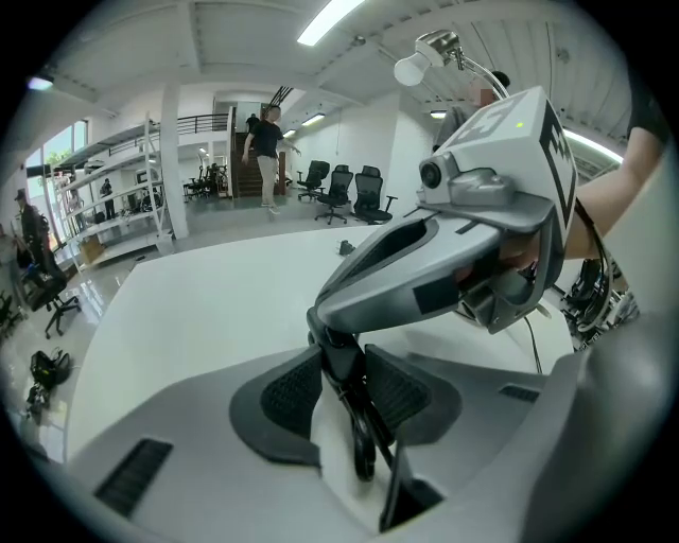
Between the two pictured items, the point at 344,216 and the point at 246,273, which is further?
the point at 344,216

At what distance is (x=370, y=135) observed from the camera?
107.16 inches

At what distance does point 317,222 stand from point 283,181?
229.8 cm

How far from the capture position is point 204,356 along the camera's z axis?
0.381 feet

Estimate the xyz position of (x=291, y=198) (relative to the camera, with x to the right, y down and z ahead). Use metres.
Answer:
(-1.320, -1.916, 4.025)

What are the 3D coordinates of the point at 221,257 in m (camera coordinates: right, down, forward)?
(-0.216, -0.023, 0.252)

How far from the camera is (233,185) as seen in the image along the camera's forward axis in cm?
352.0

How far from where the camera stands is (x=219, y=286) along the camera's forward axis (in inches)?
7.69

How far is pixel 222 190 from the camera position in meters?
3.880

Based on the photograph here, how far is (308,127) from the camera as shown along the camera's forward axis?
13.433 ft

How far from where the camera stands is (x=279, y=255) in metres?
0.279

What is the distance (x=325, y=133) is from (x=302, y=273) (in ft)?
16.918

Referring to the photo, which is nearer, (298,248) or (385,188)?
(298,248)

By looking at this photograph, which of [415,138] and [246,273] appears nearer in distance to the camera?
[246,273]

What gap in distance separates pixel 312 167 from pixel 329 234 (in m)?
4.256

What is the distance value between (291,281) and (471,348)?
25.3 centimetres

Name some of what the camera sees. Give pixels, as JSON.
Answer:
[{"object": "cord switch", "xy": [359, 424]}]

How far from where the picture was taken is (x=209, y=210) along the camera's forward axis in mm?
2955
